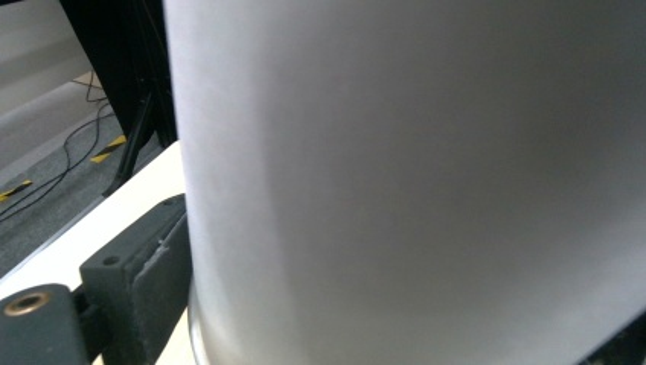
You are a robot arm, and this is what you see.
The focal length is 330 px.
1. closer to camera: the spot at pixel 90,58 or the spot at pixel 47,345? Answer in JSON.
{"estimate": "spot at pixel 47,345"}
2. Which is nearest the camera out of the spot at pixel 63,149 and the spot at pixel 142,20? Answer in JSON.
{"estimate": "spot at pixel 142,20"}
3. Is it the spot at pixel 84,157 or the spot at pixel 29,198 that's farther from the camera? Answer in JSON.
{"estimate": "spot at pixel 84,157"}
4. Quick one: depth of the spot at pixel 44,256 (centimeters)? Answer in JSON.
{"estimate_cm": 39.2}
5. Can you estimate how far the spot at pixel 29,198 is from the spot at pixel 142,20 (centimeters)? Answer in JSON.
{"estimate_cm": 81.2}
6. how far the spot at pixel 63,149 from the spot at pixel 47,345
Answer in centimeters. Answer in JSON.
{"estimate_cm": 182.3}
